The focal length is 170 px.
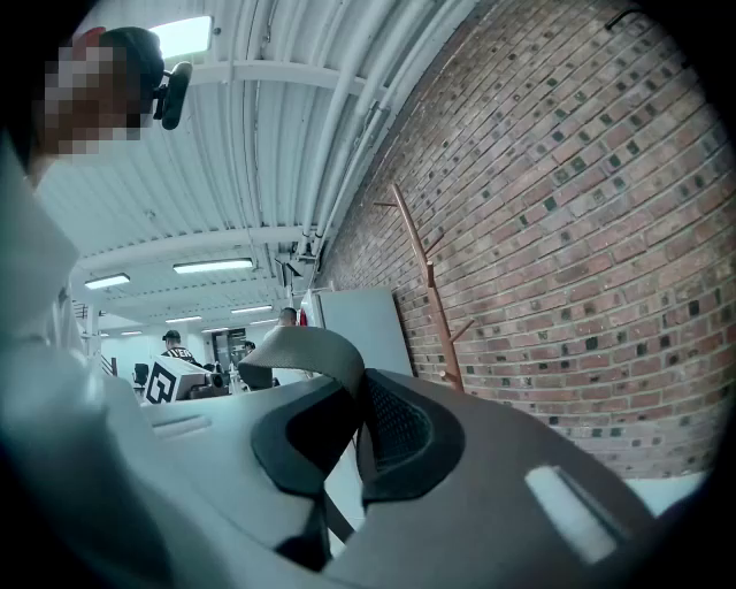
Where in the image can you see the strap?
[300,349]

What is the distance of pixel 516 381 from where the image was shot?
523 millimetres

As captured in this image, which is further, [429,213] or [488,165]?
[429,213]

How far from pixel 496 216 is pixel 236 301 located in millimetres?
5634

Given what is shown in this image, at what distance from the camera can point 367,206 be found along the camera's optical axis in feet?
4.689

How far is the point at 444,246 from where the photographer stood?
803 millimetres

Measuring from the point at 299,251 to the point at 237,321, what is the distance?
12.656ft

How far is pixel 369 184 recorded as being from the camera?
1.341m

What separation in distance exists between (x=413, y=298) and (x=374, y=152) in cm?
120.0

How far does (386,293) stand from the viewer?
3.682 ft

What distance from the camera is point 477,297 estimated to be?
0.678 metres

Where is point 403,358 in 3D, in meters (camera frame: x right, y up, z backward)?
(0.209, -0.431, -1.028)

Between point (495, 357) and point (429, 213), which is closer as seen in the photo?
point (495, 357)

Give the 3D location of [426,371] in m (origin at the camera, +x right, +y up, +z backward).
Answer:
(0.358, -0.519, -1.011)

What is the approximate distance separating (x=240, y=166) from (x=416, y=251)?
1.863 m

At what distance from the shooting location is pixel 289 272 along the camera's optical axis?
2.974 meters

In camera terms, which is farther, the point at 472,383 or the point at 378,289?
the point at 378,289

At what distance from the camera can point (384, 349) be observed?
39.11 inches
